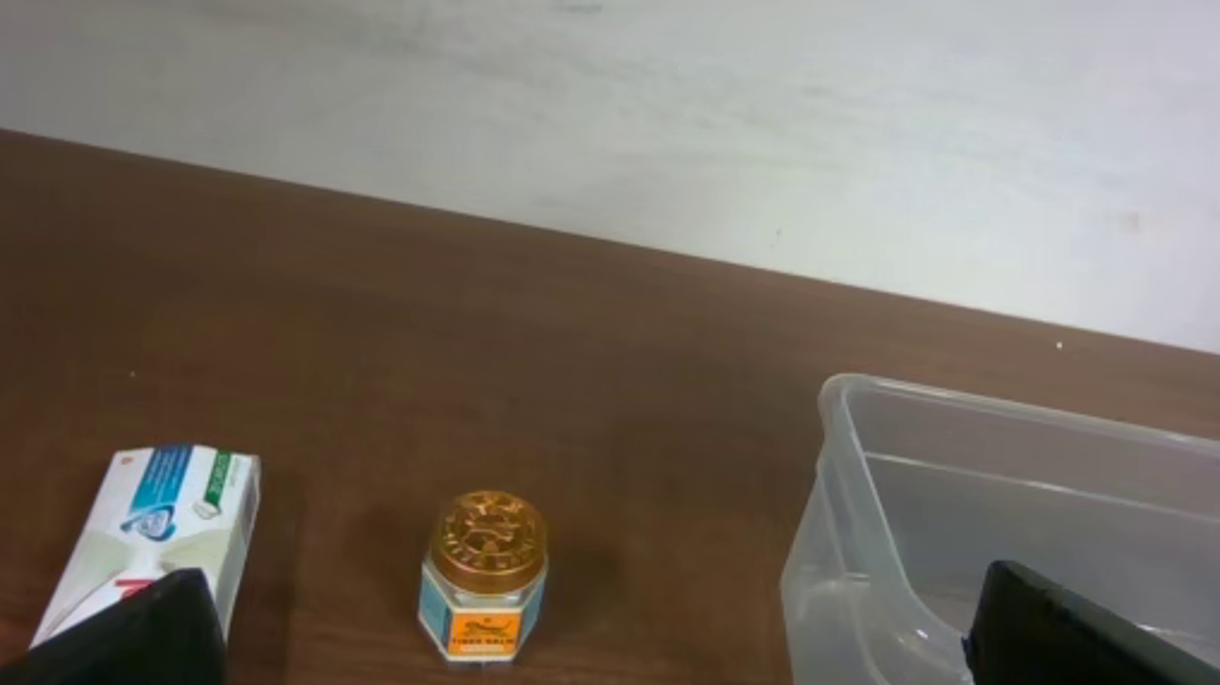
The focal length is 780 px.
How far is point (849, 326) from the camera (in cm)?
57.2
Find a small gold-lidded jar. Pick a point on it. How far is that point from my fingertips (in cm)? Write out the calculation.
Where the fingertips would meet: pixel (597, 608), depth ≈ 9.5 cm
Small gold-lidded jar: pixel (487, 556), depth ≈ 25.5 cm
Forward = object depth − fingertip depth = 25.5 − 9.5 = 16.0 cm
Right of the fingertips ≈ -3.8 cm
Down from the fingertips ≈ 4.0 cm
Straight-line distance = √(forward² + right² + down²) = √(16.0² + (-3.8)² + 4.0²) = 16.9 cm
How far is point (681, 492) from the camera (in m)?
0.378
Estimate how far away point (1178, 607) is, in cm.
33.5
